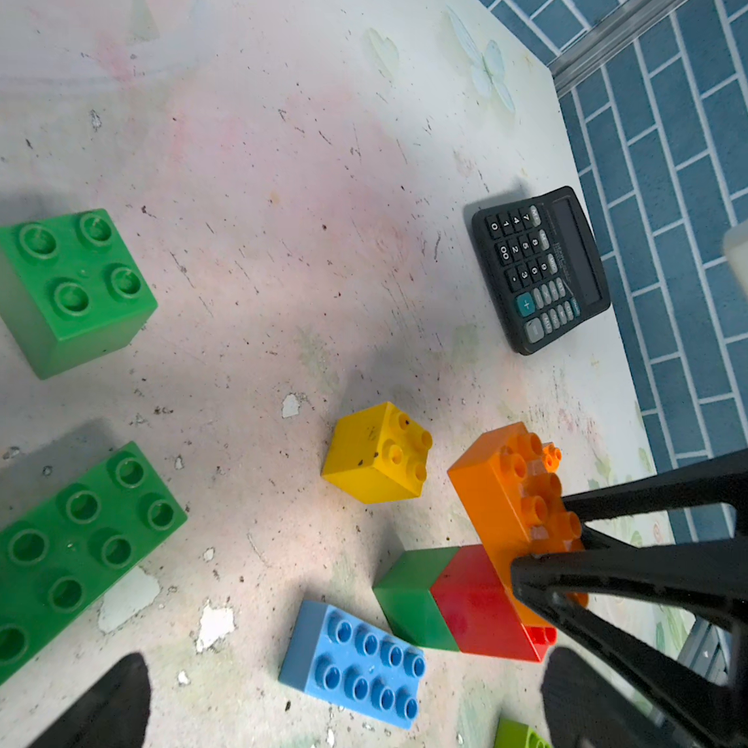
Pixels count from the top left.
Prompt: Is the green brick at (10, 595) a place that the yellow brick at (376, 456) reaches by moving closer to the camera or farther from the camera?
Response: closer

Prompt: Against the green brick at (10, 595), is the light blue brick at (346, 663) farther from or nearer to the camera? Reply farther or closer.
Response: farther

Prompt: To get to the light blue brick at (346, 663), must the green brick at (10, 595) move right or left in the picture?
Response: right

Prompt: Is the green square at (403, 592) a place that the green brick at (10, 595) reaches by moving closer to the camera or farther from the camera?
Response: farther

Prompt: In terms of the image's left and right, which way does the green brick at (10, 595) go to reach the yellow brick at (376, 456)?
Response: right

Prompt: Is the yellow brick at (376, 456) narrow enough to fit between fingers that open to 7 centimetres?
Response: yes

Prompt: To be placed on the green brick at (10, 595), does the yellow brick at (376, 456) have to go down or up in the frame?
Response: down

